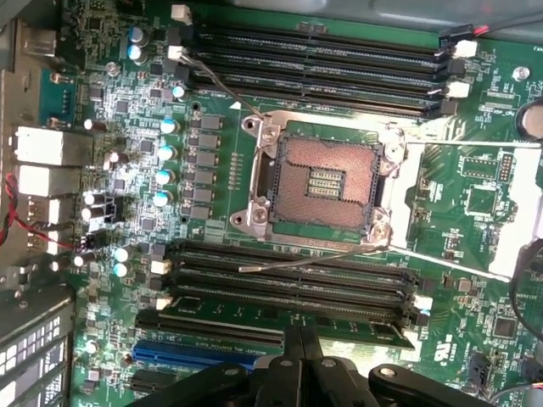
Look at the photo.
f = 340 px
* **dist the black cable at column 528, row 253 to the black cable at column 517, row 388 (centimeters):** 9
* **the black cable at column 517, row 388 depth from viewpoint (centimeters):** 20
